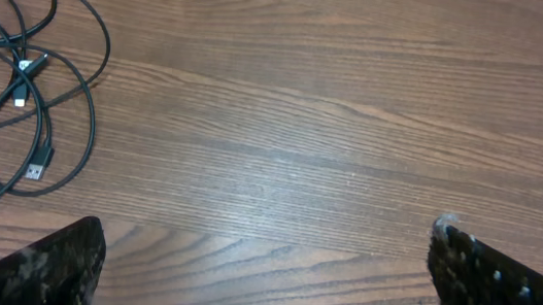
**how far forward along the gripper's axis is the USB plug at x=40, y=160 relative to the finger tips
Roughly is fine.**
7 in.

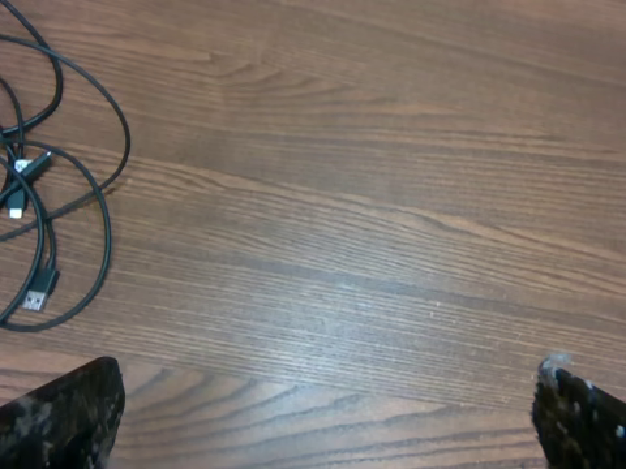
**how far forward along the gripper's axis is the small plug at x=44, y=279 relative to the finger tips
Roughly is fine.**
7 in.

